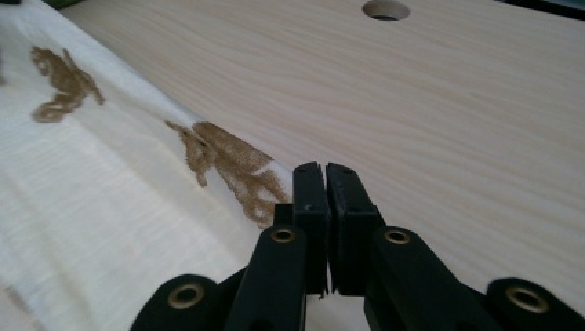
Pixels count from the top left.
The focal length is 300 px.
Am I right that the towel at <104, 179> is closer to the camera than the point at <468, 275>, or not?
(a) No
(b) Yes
a
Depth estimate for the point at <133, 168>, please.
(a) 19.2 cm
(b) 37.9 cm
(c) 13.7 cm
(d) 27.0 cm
a
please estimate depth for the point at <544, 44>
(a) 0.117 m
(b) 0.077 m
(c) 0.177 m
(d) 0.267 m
d
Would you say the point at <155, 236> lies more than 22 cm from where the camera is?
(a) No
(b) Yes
a
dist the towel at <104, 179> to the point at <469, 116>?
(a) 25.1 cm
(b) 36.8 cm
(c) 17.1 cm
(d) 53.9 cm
a
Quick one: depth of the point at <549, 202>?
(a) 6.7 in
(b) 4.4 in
a
